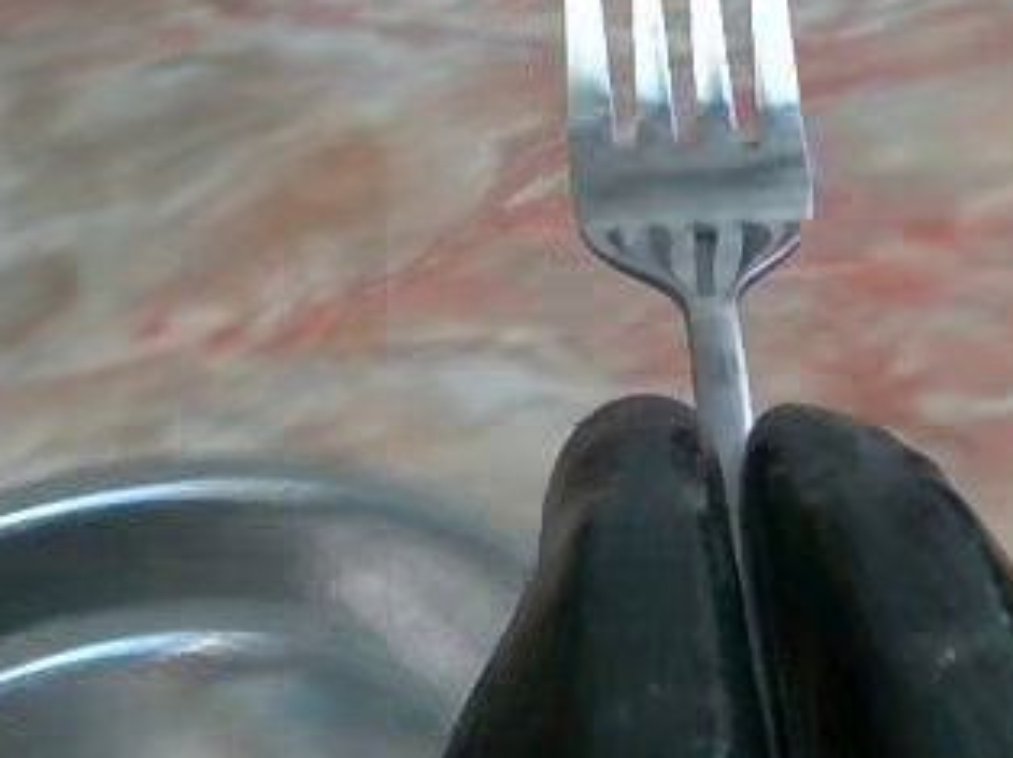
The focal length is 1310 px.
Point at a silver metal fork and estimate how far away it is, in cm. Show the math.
Position in the image: (698, 204)
Edge pixels: (571, 186), (807, 155)
Apparent size = √((807 − 571)² + (186 − 155)²) = 238 px
Physical size ≈ 2.4 cm
Distance = focal length × physical size ÷ apparent size = 1310 × 2.4 ÷ 238 = 13.2 cm
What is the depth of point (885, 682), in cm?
6.5
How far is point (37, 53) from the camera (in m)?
0.564
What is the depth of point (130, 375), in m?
0.337
